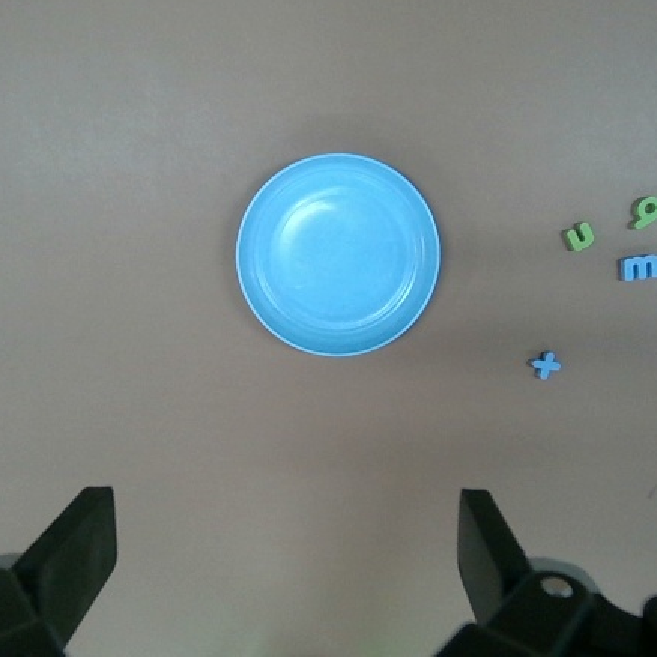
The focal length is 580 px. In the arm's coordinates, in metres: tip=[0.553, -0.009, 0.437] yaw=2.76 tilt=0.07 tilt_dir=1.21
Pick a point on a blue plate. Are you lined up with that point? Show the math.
Blue plate: pixel (337, 250)
Where the gripper would land: (313, 296)
Offset right in the image: about 0.026 m
Offset up in the image: about 0.047 m
Image right, in the arm's axes = (cos(yaw), sin(yaw)) = (cos(2.76), sin(2.76)) = (-0.928, 0.372)
Image up, in the arm's axes = (-sin(yaw), cos(yaw)) = (-0.372, -0.928)
Move = offset right * image right + offset up * image up = 0.026 * (-0.928, 0.372) + 0.047 * (-0.372, -0.928) = (-0.042, -0.034) m
New position = tip + move = (0.553, -0.009) + (-0.042, -0.034) = (0.511, -0.043) m
Distance to move = sqrt((-0.042)^2 + (-0.034)^2) = 0.054 m
Lined up (within 0.02 m)? 0.054 >= 0.02, so no
